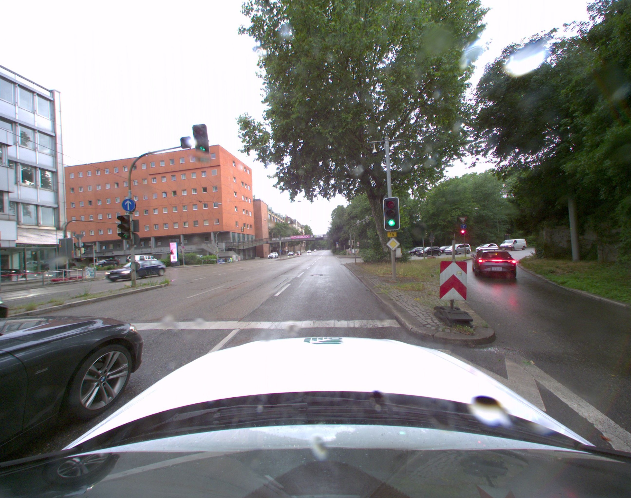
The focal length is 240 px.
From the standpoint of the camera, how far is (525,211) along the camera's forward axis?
21981 mm

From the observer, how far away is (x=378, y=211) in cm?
2254

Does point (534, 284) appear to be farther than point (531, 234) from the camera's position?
No

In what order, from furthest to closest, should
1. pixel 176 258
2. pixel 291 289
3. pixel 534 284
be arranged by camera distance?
pixel 176 258, pixel 534 284, pixel 291 289

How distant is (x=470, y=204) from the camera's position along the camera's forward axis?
52.7 meters

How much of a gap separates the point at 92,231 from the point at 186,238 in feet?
82.7

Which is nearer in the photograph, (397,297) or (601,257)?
(397,297)

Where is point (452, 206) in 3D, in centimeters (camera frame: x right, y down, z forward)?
(3050, -934, 5428)

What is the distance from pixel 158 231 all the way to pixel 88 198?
23.2 m

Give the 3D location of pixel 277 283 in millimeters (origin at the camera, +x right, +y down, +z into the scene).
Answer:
(-2023, 1690, 11144)

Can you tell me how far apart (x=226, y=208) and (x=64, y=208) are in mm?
34926

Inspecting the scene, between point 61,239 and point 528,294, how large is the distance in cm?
2989

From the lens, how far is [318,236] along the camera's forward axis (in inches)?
2948

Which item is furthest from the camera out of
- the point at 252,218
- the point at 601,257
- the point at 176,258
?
the point at 252,218

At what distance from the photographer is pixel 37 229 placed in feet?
70.2

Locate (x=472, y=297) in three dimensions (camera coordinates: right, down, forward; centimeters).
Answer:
(466, 151, 722)

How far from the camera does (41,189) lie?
881 inches

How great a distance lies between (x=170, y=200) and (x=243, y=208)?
17.7 metres

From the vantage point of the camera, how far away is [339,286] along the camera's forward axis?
9.85m

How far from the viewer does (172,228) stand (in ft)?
192

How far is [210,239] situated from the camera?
60.3m

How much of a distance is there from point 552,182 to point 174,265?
160ft
